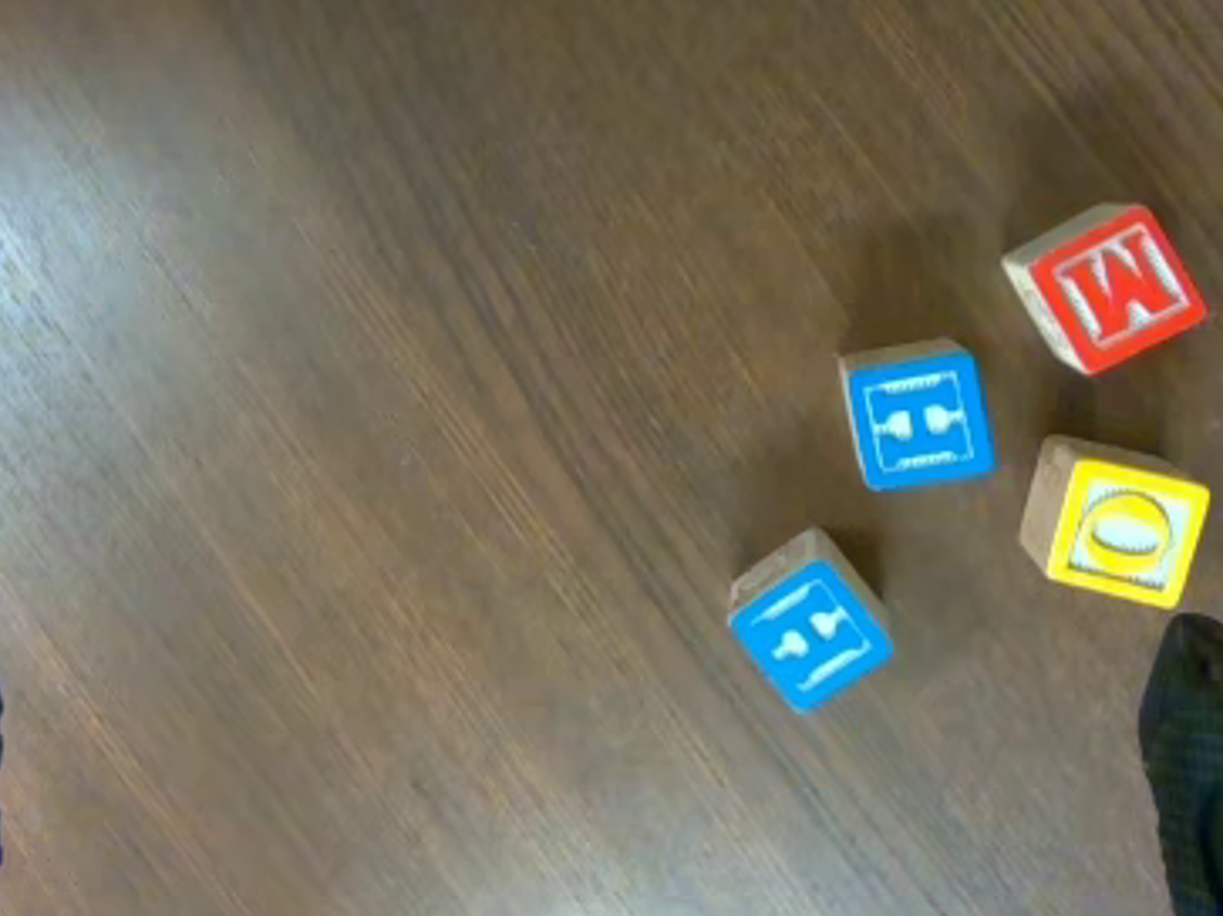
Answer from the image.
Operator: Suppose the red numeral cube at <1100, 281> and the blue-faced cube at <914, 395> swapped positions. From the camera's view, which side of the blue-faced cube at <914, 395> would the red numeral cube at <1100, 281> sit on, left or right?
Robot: left
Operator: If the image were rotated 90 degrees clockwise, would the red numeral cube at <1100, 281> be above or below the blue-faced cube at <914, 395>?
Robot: below
